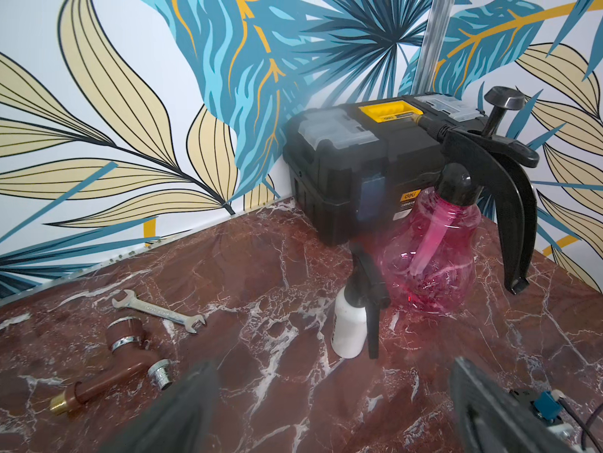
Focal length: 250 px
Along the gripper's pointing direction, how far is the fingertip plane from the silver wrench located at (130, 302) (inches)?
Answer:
9.0
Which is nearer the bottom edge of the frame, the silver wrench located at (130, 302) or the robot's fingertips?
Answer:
the robot's fingertips
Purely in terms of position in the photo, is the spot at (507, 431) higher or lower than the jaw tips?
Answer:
lower
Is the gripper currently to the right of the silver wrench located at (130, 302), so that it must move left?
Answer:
yes
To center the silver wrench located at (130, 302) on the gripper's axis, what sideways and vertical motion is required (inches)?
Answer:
left by 12.0; down by 7.2
